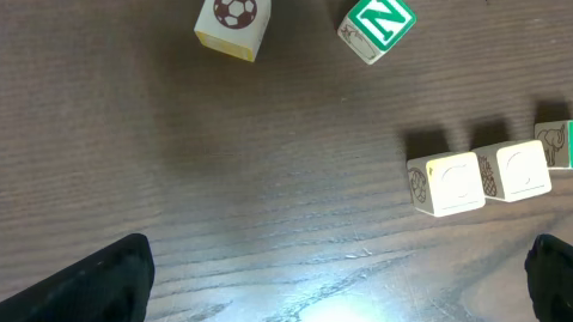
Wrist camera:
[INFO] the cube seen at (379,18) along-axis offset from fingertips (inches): 5.5
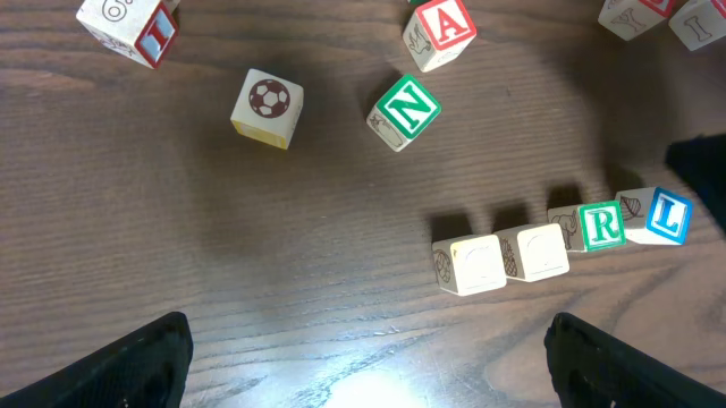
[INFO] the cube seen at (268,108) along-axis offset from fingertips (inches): 4.9
